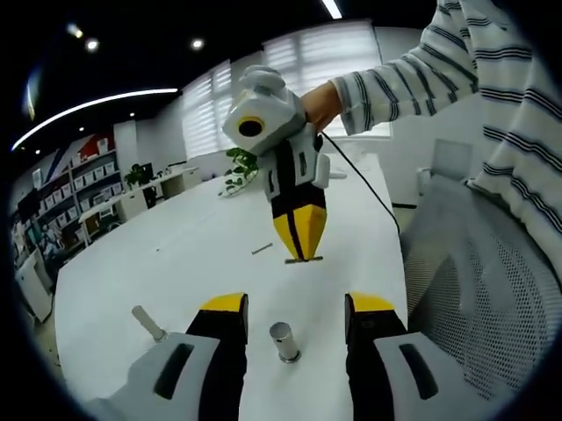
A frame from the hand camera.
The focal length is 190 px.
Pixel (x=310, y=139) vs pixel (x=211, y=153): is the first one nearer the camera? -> Yes
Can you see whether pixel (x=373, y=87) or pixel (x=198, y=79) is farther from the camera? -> Pixel (x=198, y=79) lies farther out.
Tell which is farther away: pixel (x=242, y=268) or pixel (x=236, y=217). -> Pixel (x=236, y=217) is the farther one.
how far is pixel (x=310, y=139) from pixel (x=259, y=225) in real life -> I'd say 14.2in.
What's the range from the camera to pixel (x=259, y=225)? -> Depth: 19.6in.
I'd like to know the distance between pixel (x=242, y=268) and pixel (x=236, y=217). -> Looks like 10.7in.
